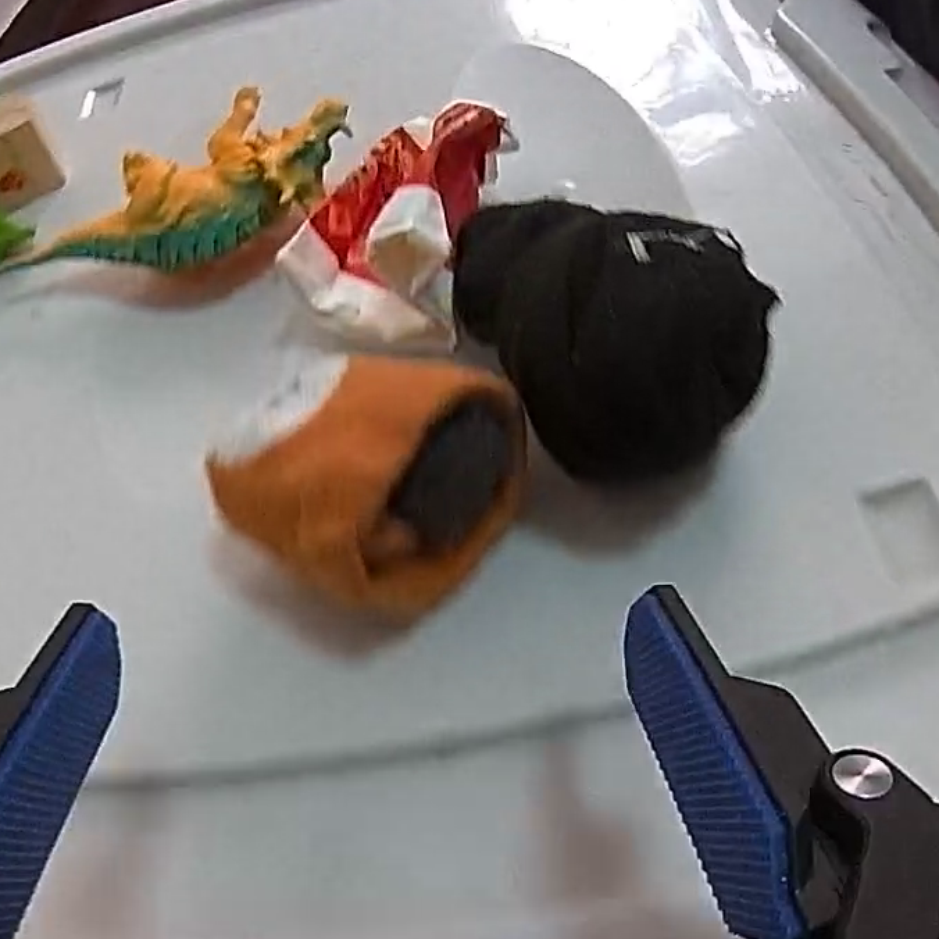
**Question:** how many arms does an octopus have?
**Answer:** eight arms

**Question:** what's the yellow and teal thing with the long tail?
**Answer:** it's a toy dinosaur.

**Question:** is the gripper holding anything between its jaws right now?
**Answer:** no, it's open and empty

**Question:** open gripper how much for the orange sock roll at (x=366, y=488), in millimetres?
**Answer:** 53

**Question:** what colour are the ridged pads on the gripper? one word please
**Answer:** blue

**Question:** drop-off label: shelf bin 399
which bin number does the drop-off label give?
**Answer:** the label says bin 399.

